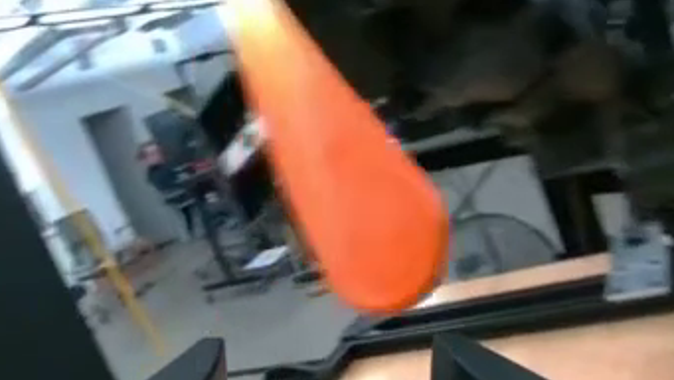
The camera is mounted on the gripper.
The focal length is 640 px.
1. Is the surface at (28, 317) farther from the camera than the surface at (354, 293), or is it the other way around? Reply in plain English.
The surface at (28, 317) is more distant.
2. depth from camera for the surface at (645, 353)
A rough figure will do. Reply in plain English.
Somewhere near 0.58 m.
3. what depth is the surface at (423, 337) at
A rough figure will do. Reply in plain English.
Close to 0.74 m.
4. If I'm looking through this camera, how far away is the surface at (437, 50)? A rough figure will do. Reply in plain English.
The depth is 0.18 m.
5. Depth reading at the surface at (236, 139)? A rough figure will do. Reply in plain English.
Looks like 0.24 m.
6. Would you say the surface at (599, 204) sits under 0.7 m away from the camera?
Nope.
